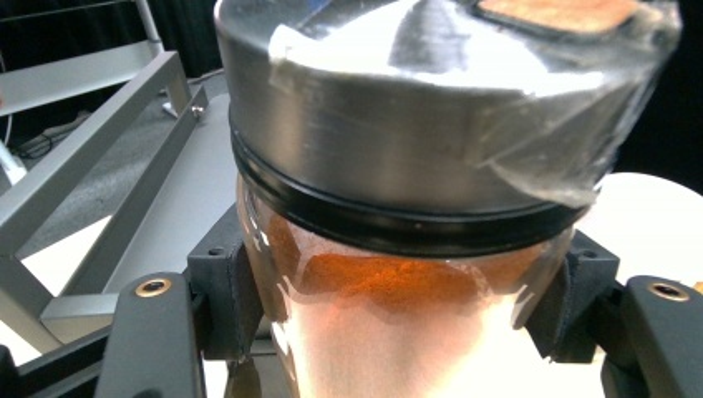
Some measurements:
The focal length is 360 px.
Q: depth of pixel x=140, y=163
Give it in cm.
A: 148.5 centimeters
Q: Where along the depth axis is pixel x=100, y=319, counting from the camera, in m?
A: 0.125 meters
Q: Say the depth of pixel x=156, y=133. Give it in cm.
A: 167.6 centimeters
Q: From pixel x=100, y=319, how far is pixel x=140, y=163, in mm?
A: 1585 millimeters
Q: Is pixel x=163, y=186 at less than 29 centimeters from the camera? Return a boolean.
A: true
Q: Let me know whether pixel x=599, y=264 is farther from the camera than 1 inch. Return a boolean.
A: true
